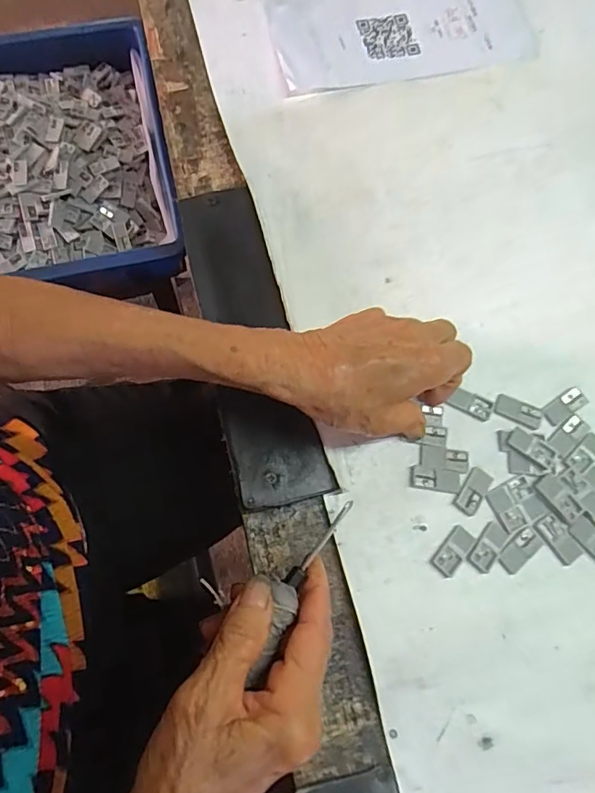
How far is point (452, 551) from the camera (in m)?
0.289
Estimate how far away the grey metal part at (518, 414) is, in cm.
32.1
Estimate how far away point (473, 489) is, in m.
0.300
